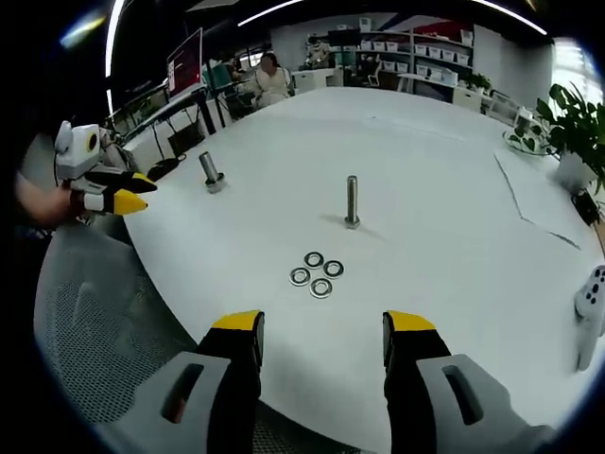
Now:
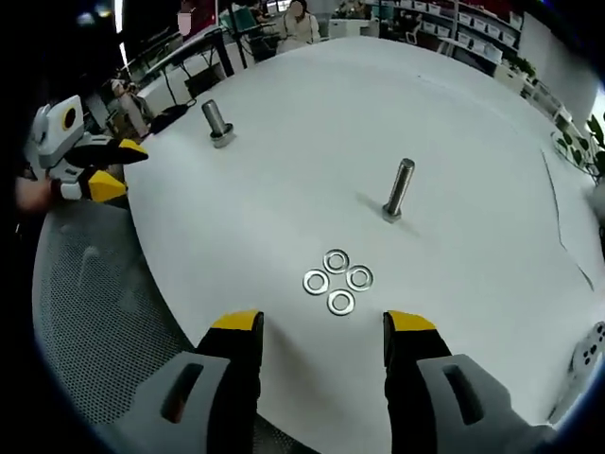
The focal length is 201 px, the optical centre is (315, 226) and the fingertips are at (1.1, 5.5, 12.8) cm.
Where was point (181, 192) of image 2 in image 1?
[183, 227]
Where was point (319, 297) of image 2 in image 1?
[302, 287]
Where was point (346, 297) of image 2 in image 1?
[324, 284]
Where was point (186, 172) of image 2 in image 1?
[186, 213]
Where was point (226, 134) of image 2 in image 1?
[218, 182]
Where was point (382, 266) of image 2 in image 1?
[349, 260]
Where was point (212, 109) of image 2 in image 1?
[207, 159]
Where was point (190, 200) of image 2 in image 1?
[191, 233]
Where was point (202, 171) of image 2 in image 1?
[200, 211]
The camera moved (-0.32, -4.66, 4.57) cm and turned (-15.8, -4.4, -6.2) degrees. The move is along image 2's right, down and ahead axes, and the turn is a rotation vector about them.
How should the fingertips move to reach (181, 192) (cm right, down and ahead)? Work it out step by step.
In image 1: (183, 227)
Lens distortion: too large to triangulate
Depth ≈ 21.0 cm
Right of the camera ≈ -16.8 cm
Down from the camera ≈ -4.3 cm
Offset = (right, down, depth) − fingertips = (-16.8, -4.3, 21.0) − (1.1, 5.5, 12.8) = (-17.9, -9.8, 8.2) cm
If I closed now, would that point be between the fingertips? no
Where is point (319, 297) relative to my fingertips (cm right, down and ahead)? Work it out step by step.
In image 1: (302, 287)
Lens distortion: small
Without the rotation = (302, 287) rotated by (15.8, 4.4, 6.2) degrees = (314, 229)
Parallax in y = 229 − 297 = -68 px
Pixels from centre = 229 − 226 = 3 px
Depth = (focal length × move down − pixels from centre × move ahead) / parallax = (201 × (-4.66) − 3 × 4.57) / (-68) = (-936.66 − 13.71) / (-68) = -950.37 / (-68) = 14.0 cm
Right of the camera ≈ 0.3 cm
Down from the camera ≈ 5.2 cm
Offset = (right, down, depth) − fingertips = (0.3, 5.2, 14.0) − (1.1, 5.5, 12.8) = (-0.8, -0.3, 1.2) cm
If I closed now, would that point be between the fingertips? maybe
